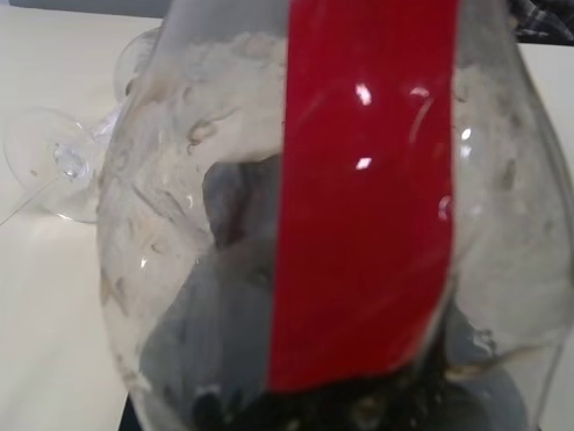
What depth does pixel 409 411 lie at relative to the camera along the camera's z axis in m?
0.06

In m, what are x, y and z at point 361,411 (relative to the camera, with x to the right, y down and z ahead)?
(0.010, 0.026, 0.061)

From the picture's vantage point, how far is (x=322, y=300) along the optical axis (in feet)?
0.29

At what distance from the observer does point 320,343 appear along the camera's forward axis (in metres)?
0.08

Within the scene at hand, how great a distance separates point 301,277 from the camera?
0.09 meters

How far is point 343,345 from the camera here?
0.249 ft

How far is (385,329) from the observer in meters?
0.08

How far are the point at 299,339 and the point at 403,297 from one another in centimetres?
2.7

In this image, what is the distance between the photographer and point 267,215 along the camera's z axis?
0.12 metres

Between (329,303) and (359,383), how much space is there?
0.03 metres

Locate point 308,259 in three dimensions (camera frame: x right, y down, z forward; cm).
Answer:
(0.5, 1.0, 10.0)

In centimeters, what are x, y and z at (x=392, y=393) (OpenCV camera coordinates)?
(1.4, 2.4, 6.3)

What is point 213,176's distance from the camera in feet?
0.46

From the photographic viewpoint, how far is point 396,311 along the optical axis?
0.09m
